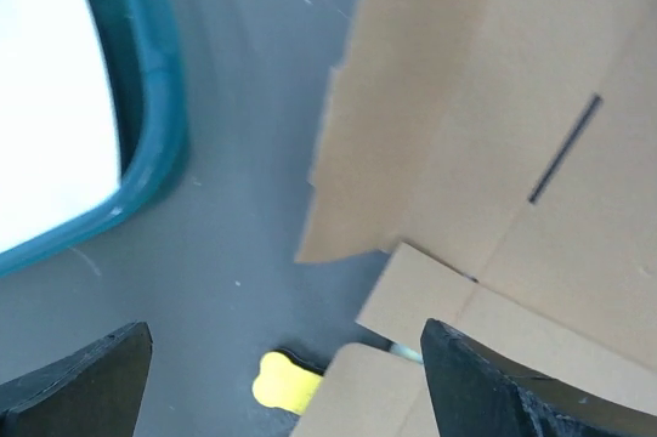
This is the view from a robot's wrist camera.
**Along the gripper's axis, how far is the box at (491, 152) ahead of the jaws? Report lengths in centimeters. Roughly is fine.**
16 centimeters

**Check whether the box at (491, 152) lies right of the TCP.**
yes

